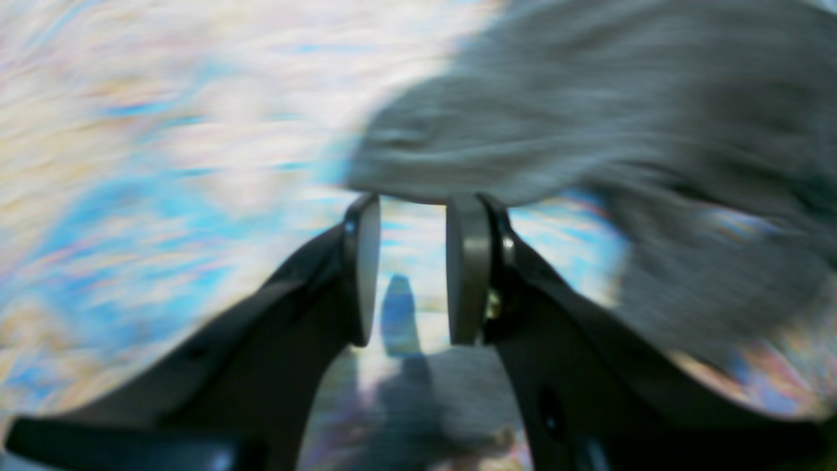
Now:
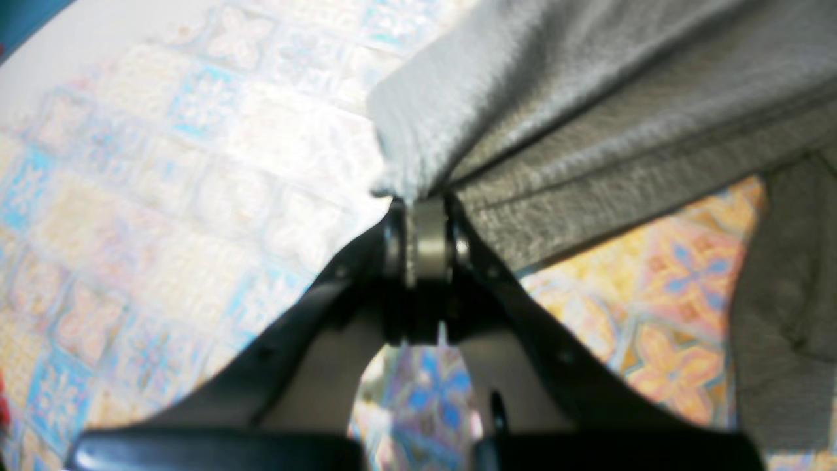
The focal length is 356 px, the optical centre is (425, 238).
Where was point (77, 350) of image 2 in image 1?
out of view
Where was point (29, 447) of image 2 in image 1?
out of view
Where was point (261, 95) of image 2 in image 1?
out of view
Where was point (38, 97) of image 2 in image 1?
out of view
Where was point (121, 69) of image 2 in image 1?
out of view
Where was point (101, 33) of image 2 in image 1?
out of view
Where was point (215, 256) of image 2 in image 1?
out of view
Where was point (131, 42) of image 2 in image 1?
out of view
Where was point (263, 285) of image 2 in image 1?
out of view
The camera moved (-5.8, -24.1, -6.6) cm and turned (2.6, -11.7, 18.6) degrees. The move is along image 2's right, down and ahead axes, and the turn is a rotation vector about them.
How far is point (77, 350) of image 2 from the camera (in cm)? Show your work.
Match in image 1: out of view, so can't triangulate
Estimated depth ~ 38.1 cm
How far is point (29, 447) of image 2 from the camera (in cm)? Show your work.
Match in image 1: out of view, so can't triangulate
Estimated depth ~ 36.7 cm
